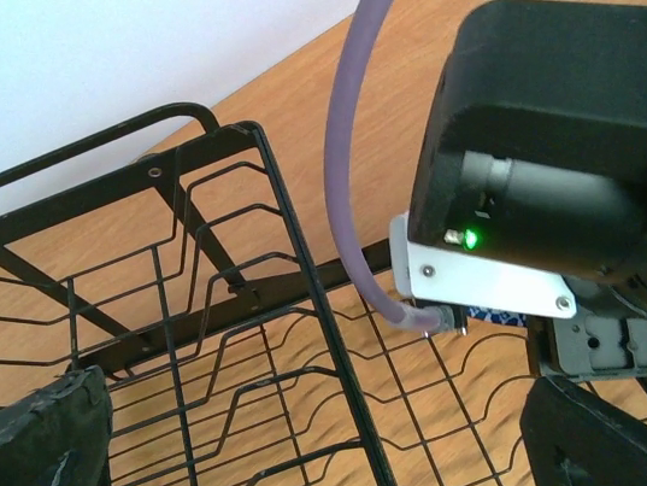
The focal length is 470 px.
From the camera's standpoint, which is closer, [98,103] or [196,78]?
[98,103]

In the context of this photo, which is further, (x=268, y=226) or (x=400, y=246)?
(x=268, y=226)

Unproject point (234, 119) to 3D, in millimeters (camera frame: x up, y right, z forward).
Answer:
(147, -107, 558)

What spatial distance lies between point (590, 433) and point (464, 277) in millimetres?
148

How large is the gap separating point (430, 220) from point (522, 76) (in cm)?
4.4

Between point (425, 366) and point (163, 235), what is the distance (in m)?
0.294

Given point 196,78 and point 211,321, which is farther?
point 196,78

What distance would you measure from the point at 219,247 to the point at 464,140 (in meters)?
0.206

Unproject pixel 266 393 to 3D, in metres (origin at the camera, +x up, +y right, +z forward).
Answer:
(-0.126, -0.048, 0.396)

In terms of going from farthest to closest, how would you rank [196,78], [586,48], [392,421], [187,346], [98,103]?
[196,78]
[98,103]
[187,346]
[392,421]
[586,48]

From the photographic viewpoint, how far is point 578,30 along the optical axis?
109 mm

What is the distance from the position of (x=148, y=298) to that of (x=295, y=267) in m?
0.148

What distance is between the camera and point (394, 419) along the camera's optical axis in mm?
376

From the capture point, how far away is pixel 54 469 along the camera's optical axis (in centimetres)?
8.2

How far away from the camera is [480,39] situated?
4.48 inches

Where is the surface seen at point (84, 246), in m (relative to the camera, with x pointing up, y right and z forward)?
(-0.004, -0.259, 0.504)

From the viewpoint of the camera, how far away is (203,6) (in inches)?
18.98

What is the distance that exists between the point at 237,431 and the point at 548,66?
0.358 meters

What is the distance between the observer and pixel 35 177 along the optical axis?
0.505 metres

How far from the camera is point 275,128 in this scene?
1.780 ft

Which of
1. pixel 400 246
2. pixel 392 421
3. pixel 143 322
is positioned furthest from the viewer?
pixel 143 322

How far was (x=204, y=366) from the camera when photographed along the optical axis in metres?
0.409

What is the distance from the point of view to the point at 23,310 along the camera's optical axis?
477mm
